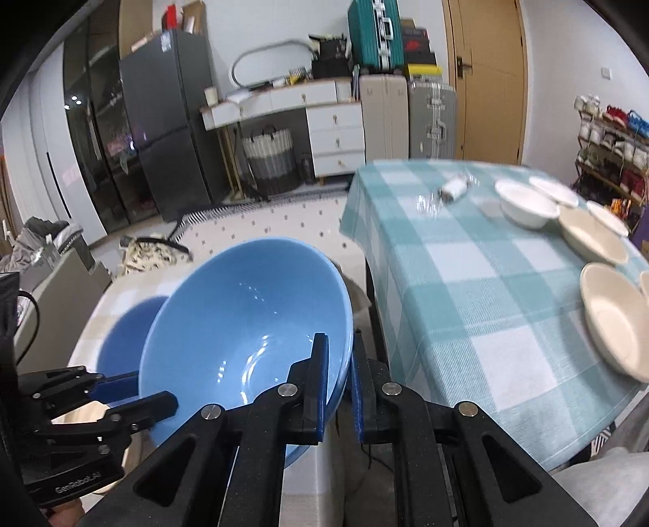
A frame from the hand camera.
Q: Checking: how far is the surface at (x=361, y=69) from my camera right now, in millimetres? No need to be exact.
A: ~1109mm
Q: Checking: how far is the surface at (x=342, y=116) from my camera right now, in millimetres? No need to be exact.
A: ~1289mm
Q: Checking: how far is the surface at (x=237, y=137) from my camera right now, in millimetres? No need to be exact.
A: ~1577mm
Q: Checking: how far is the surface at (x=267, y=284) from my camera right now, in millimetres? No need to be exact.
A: ~192mm
